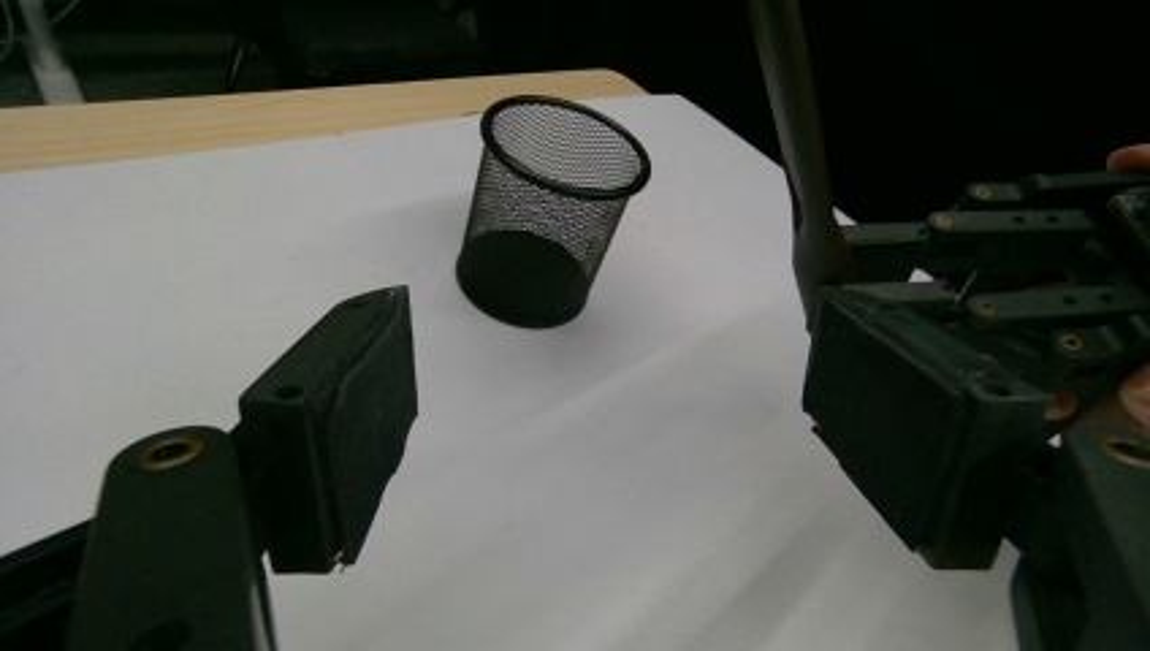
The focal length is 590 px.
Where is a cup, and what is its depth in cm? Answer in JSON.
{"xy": [565, 164], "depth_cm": 34.9}
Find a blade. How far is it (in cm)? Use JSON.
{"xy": [820, 259], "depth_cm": 18.0}
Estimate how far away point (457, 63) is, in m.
1.116
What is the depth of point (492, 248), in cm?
31.3
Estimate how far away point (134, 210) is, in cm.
31.5
